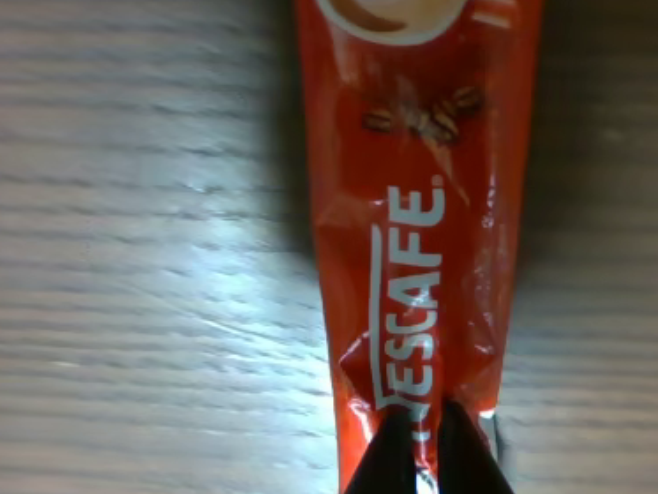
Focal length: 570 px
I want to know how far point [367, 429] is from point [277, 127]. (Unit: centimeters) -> about 5 cm
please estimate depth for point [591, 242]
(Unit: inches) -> about 3 in
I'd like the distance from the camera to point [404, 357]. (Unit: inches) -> about 3 in
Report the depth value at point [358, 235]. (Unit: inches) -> about 3 in
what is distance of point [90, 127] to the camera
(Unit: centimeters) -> about 9 cm
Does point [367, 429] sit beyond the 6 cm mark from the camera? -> yep
